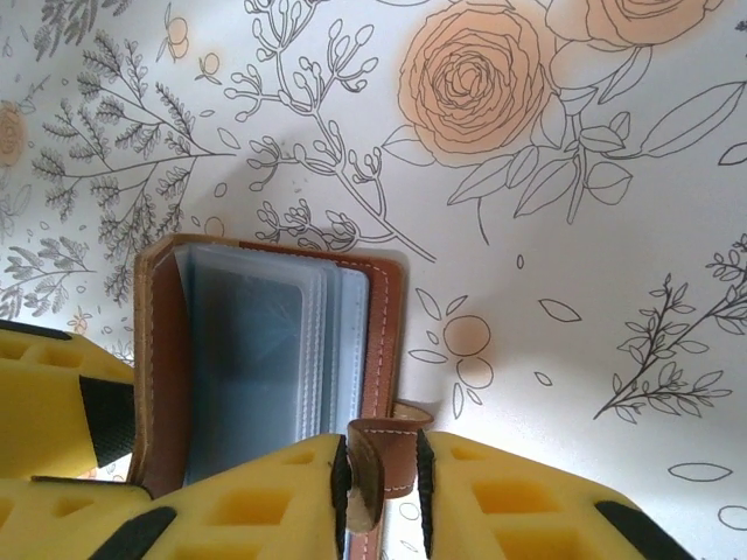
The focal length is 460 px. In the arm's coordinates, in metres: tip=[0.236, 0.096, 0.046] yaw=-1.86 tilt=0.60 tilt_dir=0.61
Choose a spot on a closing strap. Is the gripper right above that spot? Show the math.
Closing strap: at (391, 449)
Going straight down, the gripper lands at: (444, 398)
Gap right in the image ~ -0.005 m
Gap up in the image ~ -0.007 m
Image right, in the arm's axes = (cos(yaw), sin(yaw)) = (cos(-1.86), sin(-1.86)) = (-0.285, -0.958)
Image up, in the arm's axes = (-sin(yaw), cos(yaw)) = (0.958, -0.285)
Move = gap right * image right + gap up * image up = -0.005 * (-0.285, -0.958) + (-0.007) * (0.958, -0.285) = (-0.005, 0.007) m
New position = tip + move = (0.236, 0.096) + (-0.005, 0.007) = (0.231, 0.103) m
Distance to move = sqrt((-0.005)**2 + 0.007**2) = 0.009 m
Lined up (within 0.02 m)? 0.009 < 0.02, so yes
